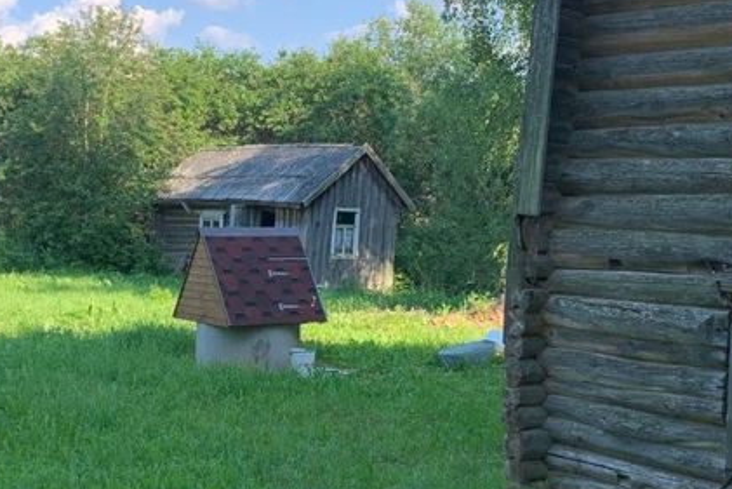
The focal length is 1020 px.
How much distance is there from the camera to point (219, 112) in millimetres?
41605

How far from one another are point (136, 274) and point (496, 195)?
10686 millimetres

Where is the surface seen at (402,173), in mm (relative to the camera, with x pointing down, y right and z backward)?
(-2477, 1224, -36126)

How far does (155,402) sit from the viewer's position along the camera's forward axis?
10.8 metres

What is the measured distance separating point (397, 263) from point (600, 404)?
24.0 metres

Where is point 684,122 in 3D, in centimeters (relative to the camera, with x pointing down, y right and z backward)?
(-73, 191, -640)

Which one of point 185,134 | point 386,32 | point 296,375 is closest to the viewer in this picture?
point 296,375

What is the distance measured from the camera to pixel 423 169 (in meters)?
35.2

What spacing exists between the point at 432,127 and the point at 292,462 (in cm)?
2423

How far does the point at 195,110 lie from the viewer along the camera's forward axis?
3857cm

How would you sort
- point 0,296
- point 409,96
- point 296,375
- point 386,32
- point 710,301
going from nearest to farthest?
point 710,301 → point 296,375 → point 0,296 → point 409,96 → point 386,32

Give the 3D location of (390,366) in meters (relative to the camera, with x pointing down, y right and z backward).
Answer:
(1.69, 0.32, -14.13)

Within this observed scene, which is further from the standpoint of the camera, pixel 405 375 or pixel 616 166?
pixel 405 375

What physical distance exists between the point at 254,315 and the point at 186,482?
5.62 meters

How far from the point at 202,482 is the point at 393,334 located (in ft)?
33.3

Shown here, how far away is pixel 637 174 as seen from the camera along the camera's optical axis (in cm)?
658

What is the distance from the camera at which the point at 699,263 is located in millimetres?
6289

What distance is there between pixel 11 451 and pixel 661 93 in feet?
19.7

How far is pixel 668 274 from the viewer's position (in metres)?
6.44

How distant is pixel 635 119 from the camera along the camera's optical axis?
663cm

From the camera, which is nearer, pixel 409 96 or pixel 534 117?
pixel 534 117

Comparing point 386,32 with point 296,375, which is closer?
point 296,375

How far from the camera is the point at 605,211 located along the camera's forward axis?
6.76m
